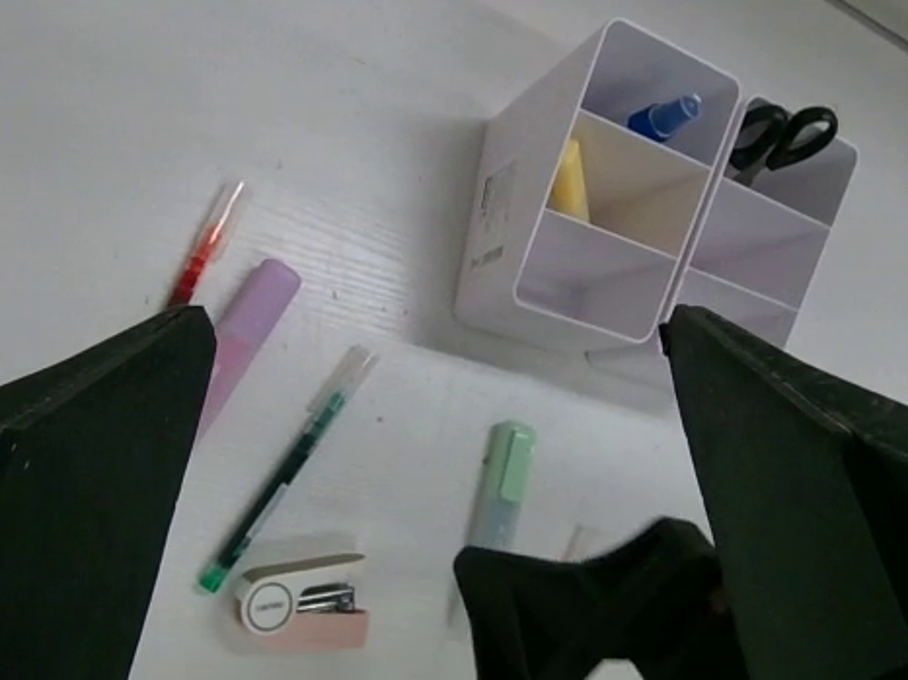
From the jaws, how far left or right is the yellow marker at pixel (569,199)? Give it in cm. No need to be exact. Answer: 6 right
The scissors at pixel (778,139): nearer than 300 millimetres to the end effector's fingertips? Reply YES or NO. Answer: NO
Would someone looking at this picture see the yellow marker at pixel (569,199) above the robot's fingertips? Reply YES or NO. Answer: YES
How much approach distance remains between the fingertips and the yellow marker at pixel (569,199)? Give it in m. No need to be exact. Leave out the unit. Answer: 0.21
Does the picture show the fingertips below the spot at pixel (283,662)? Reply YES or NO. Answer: NO
